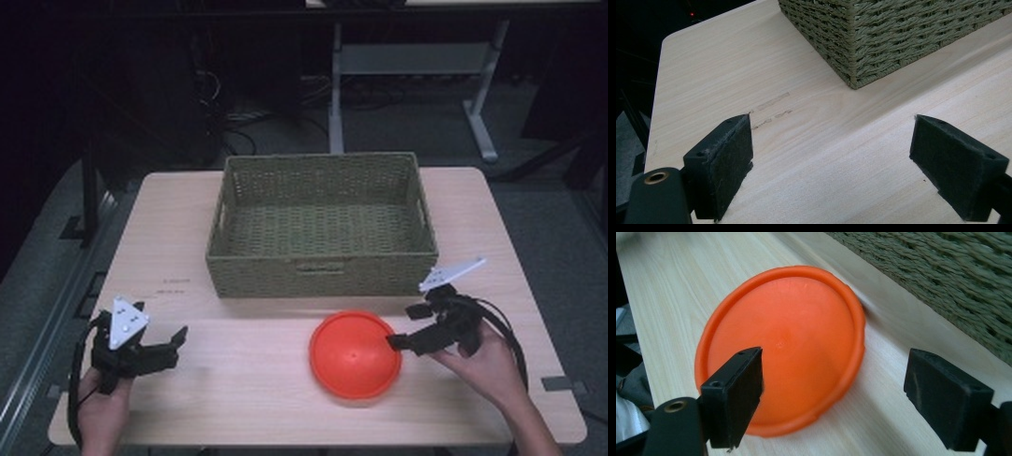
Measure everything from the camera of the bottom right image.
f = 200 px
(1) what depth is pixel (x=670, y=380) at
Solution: Roughly 20.4 centimeters.
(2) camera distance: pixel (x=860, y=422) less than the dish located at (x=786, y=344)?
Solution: Yes.
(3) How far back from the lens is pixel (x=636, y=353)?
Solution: Roughly 46.8 centimeters.
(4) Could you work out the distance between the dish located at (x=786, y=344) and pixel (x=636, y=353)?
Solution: Roughly 48.4 centimeters.
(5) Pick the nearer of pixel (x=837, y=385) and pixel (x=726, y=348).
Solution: Pixel (x=837, y=385).
